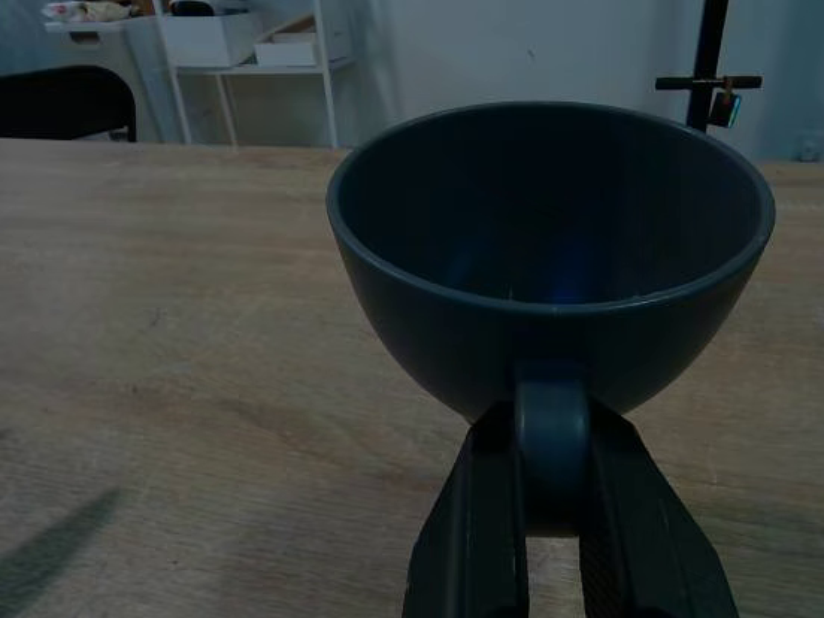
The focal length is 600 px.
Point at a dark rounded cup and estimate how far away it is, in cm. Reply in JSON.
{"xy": [582, 239], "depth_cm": 16.6}
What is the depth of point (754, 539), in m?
0.170
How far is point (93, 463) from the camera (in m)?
0.211
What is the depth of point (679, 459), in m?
0.199
